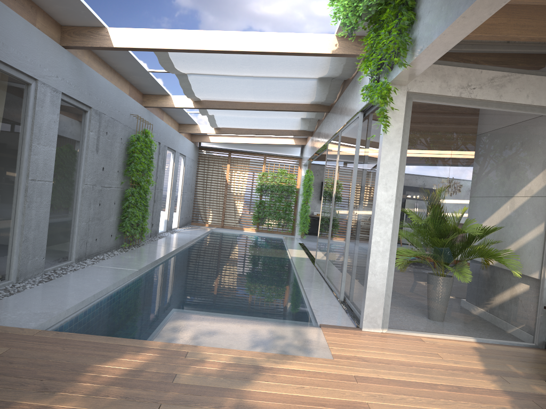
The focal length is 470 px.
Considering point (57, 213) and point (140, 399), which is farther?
point (57, 213)

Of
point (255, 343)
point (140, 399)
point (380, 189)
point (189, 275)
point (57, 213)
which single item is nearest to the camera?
point (140, 399)

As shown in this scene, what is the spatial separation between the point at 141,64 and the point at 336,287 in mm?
5016

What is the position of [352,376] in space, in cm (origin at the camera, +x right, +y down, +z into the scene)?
(63, 136, 375)

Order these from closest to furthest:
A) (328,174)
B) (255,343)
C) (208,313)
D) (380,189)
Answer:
(255,343)
(380,189)
(208,313)
(328,174)

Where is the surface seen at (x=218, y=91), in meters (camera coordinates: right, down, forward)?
(-1.08, -2.27, 9.46)

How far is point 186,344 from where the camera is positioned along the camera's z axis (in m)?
4.12

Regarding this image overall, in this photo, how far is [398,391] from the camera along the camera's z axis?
11.6ft

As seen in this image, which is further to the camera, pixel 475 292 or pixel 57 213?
pixel 57 213

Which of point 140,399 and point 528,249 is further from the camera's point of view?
point 528,249

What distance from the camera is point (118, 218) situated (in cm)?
926

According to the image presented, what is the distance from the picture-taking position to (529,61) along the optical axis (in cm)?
521

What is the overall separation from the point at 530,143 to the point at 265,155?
13860 mm

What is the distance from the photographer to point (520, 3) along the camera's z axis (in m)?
3.89

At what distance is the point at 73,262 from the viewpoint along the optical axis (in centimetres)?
745

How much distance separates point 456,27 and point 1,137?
15.4ft

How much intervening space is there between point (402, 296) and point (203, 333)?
223 centimetres

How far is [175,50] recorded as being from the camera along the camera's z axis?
6466 millimetres

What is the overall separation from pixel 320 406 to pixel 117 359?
5.16 feet

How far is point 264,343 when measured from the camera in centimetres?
438

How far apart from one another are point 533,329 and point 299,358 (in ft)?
9.60

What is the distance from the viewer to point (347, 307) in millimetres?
6352

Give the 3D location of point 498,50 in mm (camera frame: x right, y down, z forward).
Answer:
(2476, -1687, 5185)
